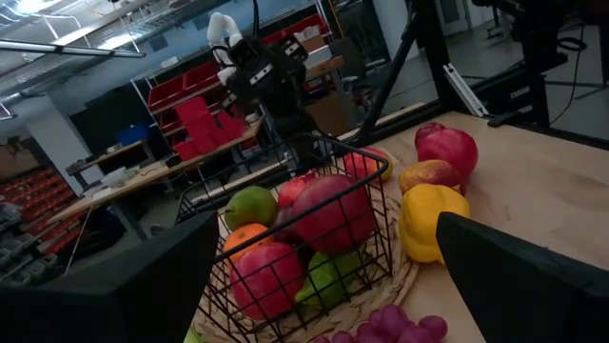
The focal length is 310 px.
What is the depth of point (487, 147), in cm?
51.3
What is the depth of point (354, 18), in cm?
456.1
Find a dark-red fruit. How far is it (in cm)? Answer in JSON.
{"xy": [432, 323], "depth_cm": 23.4}
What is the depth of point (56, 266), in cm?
353.7
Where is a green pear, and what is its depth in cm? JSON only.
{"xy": [252, 204], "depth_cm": 44.4}
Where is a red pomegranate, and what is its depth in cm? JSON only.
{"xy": [276, 253], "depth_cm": 31.1}
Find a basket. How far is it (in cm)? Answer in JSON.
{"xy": [269, 329], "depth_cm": 32.0}
